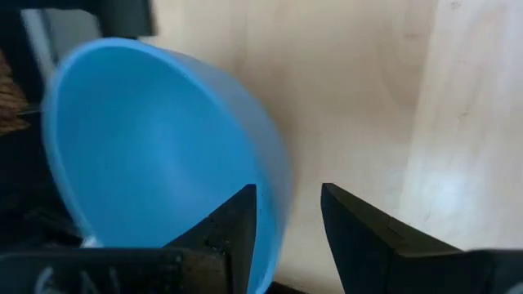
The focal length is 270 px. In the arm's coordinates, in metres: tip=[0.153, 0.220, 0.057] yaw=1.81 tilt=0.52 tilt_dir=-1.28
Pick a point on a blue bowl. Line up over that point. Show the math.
Blue bowl: pixel (156, 155)
Going straight down, the gripper lands at: (332, 145)
Gap right in the picture ≈ -0.119 m
Gap up in the picture ≈ -0.019 m
Picture right, in the arm's axes = (cos(yaw), sin(yaw)) = (cos(1.81), sin(1.81)) = (-0.237, 0.972)
Picture up, in the arm's axes = (-sin(yaw), cos(yaw)) = (-0.972, -0.237)
Move = gap right · picture right + gap up · picture up = -0.119 · (-0.237, 0.972) + (-0.019) · (-0.972, -0.237) = (0.047, -0.111) m
Target = tip + move = (0.153, 0.220) + (0.047, -0.111) = (0.200, 0.109) m
Distance to move = √(0.047² + (-0.111)²) = 0.121 m
Lined up already (within 0.02 m)? 0.121 ≥ 0.02, so no
